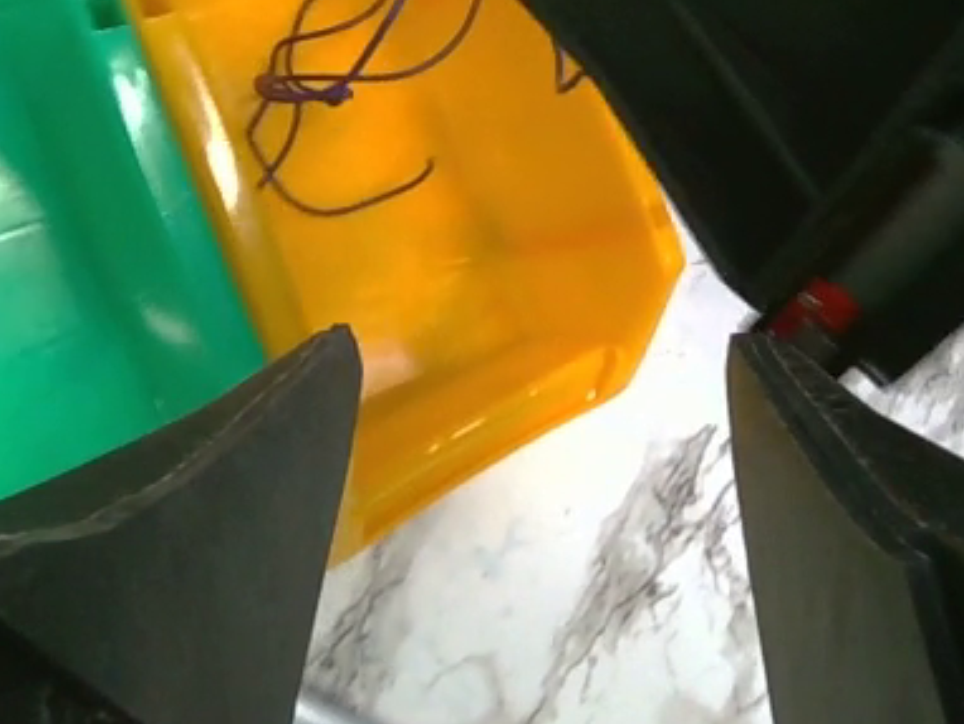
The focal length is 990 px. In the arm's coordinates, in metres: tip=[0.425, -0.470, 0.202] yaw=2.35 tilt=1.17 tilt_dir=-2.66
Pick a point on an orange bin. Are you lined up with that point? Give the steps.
Orange bin: pixel (511, 223)
Going straight down, the gripper lands at: (234, 394)
Gap right in the image ≈ 0.082 m
Gap up in the image ≈ 0.058 m
Image right, in the arm's axes = (cos(yaw), sin(yaw)) = (cos(2.35), sin(2.35)) = (-0.703, 0.711)
Image up, in the arm's axes = (-sin(yaw), cos(yaw)) = (-0.711, -0.703)
Move = gap right × image right + gap up × image up = 0.082 × (-0.703, 0.711) + 0.058 × (-0.711, -0.703) = (-0.099, 0.018) m
Target = tip + move = (0.425, -0.470) + (-0.099, 0.018) = (0.326, -0.452) m
Length of the move = √((-0.099)² + 0.018²) = 0.101 m
Lined up (within 0.02 m)? 0.101 ≥ 0.02, so no
